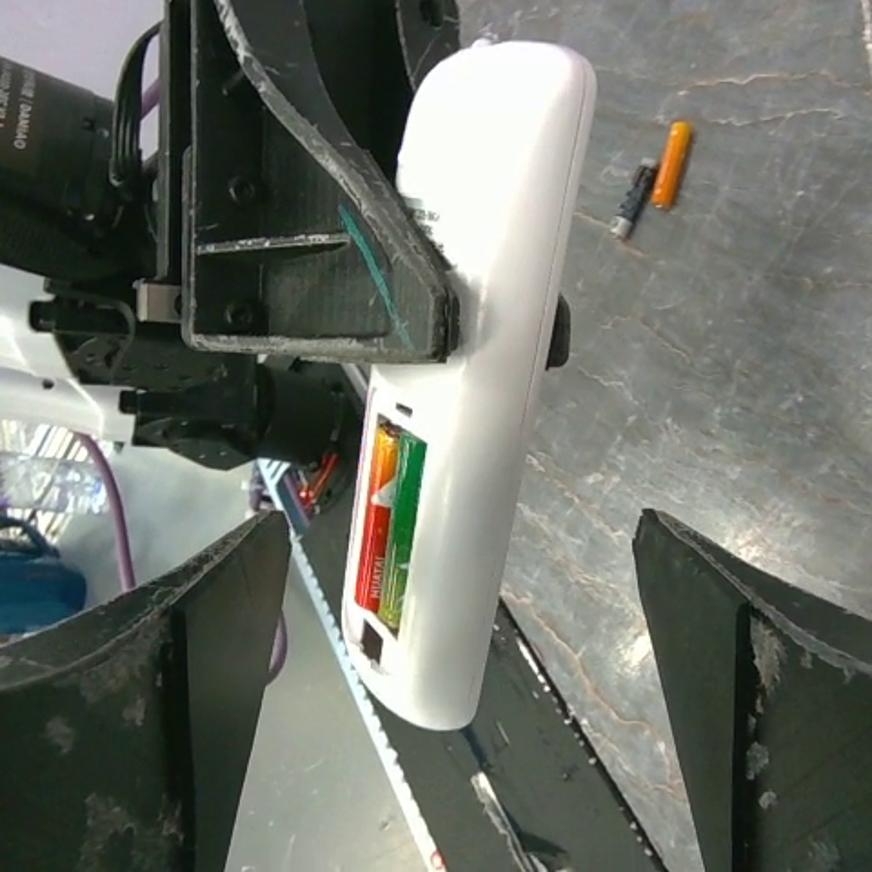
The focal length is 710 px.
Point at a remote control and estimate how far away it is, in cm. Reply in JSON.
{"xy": [482, 327], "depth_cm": 12.7}
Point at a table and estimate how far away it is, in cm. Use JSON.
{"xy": [836, 362], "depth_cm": 29.8}
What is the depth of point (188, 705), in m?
0.094
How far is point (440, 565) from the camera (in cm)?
14.1
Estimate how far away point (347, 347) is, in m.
0.139
